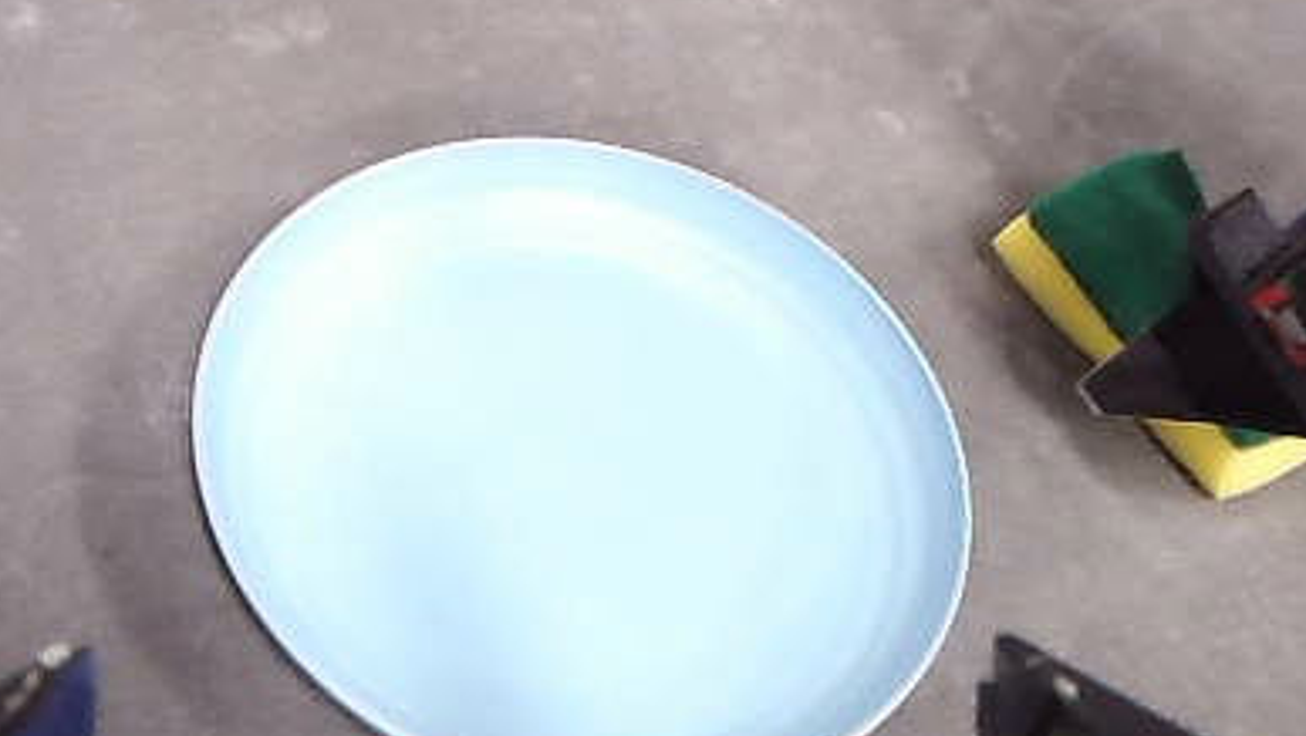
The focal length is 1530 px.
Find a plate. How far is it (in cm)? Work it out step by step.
Location: (582, 457)
Edge pixels: (197, 474), (966, 474)
Apparent span = 966 - 197 = 769 px
Actual span ≈ 19.8 cm
Depth = focal length × actual span / apparent span = 1530 × 19.8 / 769 = 39.4 cm
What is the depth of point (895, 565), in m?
0.398
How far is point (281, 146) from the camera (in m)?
0.464
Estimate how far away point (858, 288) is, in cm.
43.7
